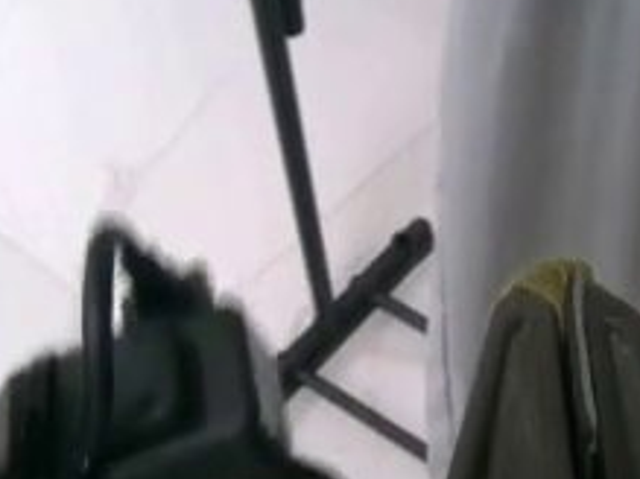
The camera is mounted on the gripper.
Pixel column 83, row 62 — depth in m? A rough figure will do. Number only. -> 1.6
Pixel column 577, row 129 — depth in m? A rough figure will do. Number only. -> 0.5
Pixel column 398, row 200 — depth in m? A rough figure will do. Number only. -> 1.3
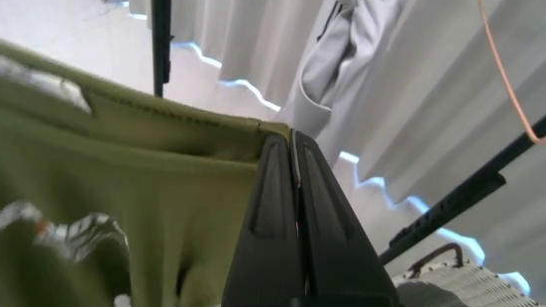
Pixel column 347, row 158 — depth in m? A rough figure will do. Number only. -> 1.5
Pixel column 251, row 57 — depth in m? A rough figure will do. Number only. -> 1.5
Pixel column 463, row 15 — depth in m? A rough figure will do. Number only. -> 0.9
